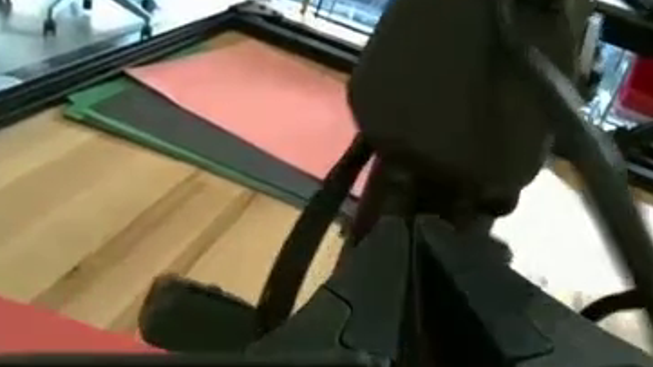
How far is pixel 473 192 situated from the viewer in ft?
0.556

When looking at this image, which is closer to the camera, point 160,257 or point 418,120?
point 418,120

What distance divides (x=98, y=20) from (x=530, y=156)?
116.26 inches

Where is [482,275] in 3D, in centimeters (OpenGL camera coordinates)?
(2.1, -1.2, -7.9)

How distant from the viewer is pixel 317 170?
0.542 m

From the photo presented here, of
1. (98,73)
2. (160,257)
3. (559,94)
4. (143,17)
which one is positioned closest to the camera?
(559,94)

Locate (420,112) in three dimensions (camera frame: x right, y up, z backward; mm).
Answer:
(26, 20, -161)

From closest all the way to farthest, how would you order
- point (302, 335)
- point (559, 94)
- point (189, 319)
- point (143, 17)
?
1. point (302, 335)
2. point (559, 94)
3. point (189, 319)
4. point (143, 17)

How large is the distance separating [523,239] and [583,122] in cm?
40.8

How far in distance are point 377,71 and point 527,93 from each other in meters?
0.042

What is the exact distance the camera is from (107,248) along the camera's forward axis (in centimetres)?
39.5

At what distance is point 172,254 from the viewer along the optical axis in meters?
0.405

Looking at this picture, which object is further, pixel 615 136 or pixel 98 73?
pixel 615 136

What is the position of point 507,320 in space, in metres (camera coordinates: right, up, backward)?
(0.021, -0.015, -0.066)

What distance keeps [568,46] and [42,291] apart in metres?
0.318

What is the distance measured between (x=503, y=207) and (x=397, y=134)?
0.046 m

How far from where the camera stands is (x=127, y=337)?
13.35 inches

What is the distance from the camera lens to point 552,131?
6.26 inches

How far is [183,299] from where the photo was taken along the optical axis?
19.3cm

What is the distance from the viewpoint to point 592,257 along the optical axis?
0.545 meters

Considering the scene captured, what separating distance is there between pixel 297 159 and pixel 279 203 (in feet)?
0.234

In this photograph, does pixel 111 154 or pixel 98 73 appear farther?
pixel 98 73

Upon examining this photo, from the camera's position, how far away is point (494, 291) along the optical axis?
0.241 ft
